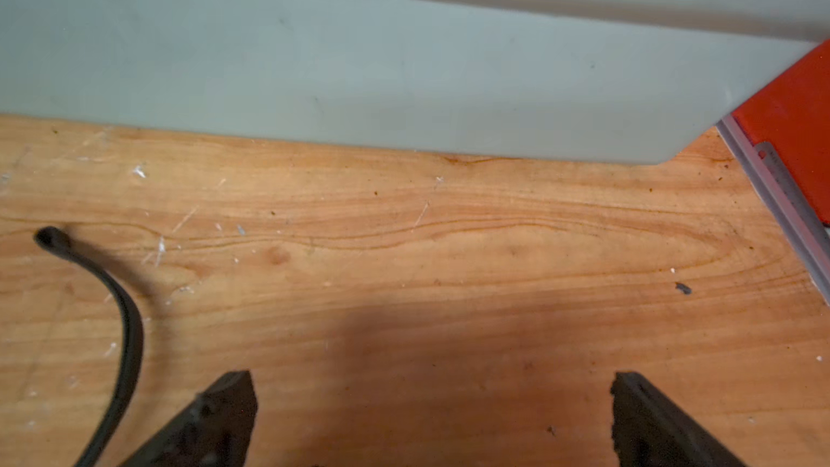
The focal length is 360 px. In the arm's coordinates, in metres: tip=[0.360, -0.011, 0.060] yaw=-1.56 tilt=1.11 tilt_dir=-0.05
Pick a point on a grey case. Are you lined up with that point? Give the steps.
Grey case: pixel (322, 56)
Spot straight below the gripper: (423, 417)
Offset right in the image ≈ -0.047 m
Offset up in the image ≈ 0.098 m
Image right, in the arm's axes = (cos(yaw), sin(yaw)) = (cos(-1.56), sin(-1.56)) = (0.011, -1.000)
Image up, in the arm's axes = (-sin(yaw), cos(yaw)) = (1.000, 0.011)
Move = offset right × image right + offset up × image up = -0.047 × (0.011, -1.000) + 0.098 × (1.000, 0.011) = (0.097, 0.048) m
New position = tip + move = (0.360, -0.011) + (0.097, 0.048) = (0.457, 0.037) m
Length of the move = √(0.097² + 0.048²) = 0.108 m
Lined up (within 0.02 m)? 0.108 ≥ 0.02, so no
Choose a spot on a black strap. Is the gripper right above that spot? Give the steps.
Black strap: pixel (133, 339)
Spot straight below the gripper: (423, 417)
Offset right in the image ≈ -0.105 m
Offset up in the image ≈ 0.020 m
Image right, in the arm's axes = (cos(yaw), sin(yaw)) = (cos(-1.56), sin(-1.56)) = (0.011, -1.000)
Image up, in the arm's axes = (-sin(yaw), cos(yaw)) = (1.000, 0.011)
Move = offset right × image right + offset up × image up = -0.105 × (0.011, -1.000) + 0.020 × (1.000, 0.011) = (0.019, 0.105) m
New position = tip + move = (0.360, -0.011) + (0.019, 0.105) = (0.379, 0.094) m
Length of the move = √(0.019² + 0.105²) = 0.107 m
Lined up (within 0.02 m)? 0.107 ≥ 0.02, so no
